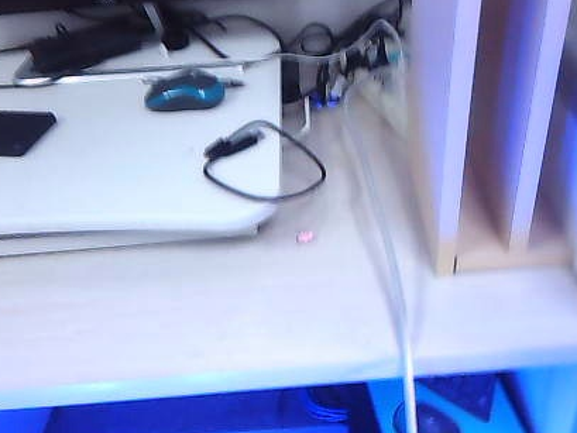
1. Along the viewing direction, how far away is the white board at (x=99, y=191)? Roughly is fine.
Approximately 64 cm.
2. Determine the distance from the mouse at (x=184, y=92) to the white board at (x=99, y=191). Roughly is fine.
Roughly 18 cm.
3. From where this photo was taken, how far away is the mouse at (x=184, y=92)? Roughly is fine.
Close to 75 cm.
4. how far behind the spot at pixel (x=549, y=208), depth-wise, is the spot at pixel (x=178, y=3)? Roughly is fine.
by 32 cm
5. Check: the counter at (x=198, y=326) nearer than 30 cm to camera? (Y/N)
N
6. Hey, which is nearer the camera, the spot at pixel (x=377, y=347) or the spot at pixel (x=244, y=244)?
The spot at pixel (x=377, y=347).
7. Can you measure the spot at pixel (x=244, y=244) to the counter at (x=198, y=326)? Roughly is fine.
It's about 11 cm.
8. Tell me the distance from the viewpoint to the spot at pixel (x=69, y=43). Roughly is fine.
Roughly 88 cm from the viewpoint.
